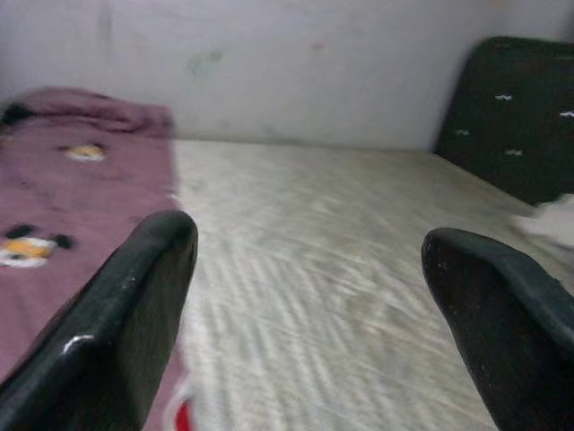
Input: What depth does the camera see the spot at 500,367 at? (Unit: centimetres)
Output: 6.9
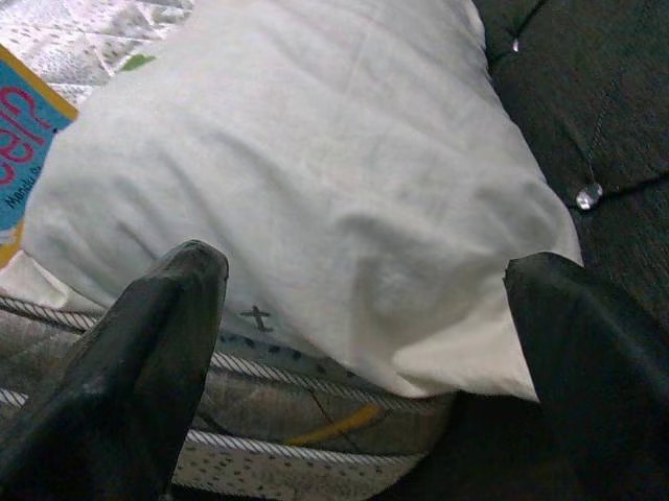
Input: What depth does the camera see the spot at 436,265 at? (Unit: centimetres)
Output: 22.4
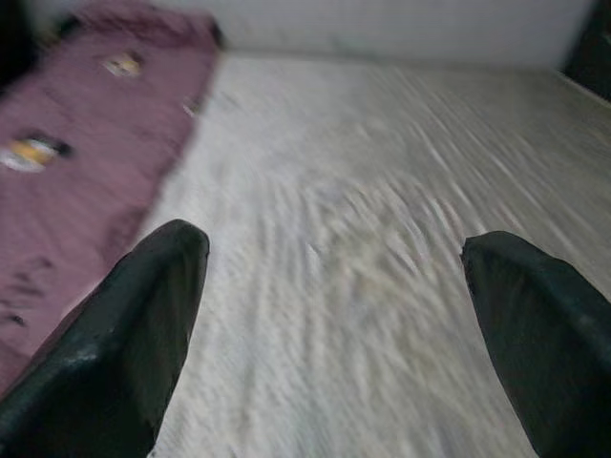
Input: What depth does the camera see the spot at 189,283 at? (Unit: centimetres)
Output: 8.9
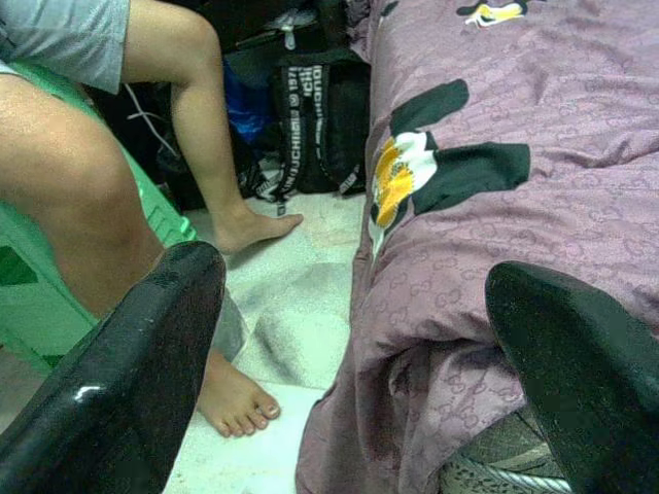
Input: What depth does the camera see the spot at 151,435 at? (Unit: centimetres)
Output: 6.5
